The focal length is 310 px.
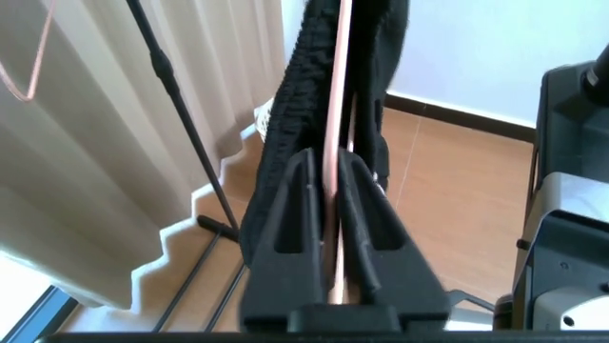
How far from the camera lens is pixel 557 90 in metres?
0.399

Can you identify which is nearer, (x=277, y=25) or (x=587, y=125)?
(x=587, y=125)

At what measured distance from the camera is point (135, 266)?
1.115 m

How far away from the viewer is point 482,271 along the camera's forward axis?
107.3 cm

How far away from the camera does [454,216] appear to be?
1205mm

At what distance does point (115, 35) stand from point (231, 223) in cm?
66.4

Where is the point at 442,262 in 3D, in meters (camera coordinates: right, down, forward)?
(0.504, 0.322, 1.103)

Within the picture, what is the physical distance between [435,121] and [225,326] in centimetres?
128.4

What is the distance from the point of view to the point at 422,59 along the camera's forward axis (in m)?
1.346

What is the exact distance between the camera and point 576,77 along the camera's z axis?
39.3cm

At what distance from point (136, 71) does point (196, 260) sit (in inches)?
27.32

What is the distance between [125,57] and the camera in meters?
0.839

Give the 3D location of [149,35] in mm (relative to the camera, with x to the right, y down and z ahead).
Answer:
(-270, -244, 550)

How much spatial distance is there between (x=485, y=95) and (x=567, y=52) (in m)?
0.299

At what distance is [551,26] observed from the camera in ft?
3.463

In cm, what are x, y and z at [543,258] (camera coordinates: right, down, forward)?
(23.9, 8.5, 30.1)

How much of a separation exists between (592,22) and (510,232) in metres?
0.748

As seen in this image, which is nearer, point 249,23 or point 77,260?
point 77,260

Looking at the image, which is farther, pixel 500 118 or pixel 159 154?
pixel 500 118

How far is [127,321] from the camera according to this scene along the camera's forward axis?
1.061 m

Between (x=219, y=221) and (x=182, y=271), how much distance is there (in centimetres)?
23.3

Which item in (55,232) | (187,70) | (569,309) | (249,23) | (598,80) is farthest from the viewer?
(249,23)

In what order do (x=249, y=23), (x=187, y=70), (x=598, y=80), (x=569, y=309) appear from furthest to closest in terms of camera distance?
(x=249, y=23) > (x=187, y=70) > (x=598, y=80) > (x=569, y=309)
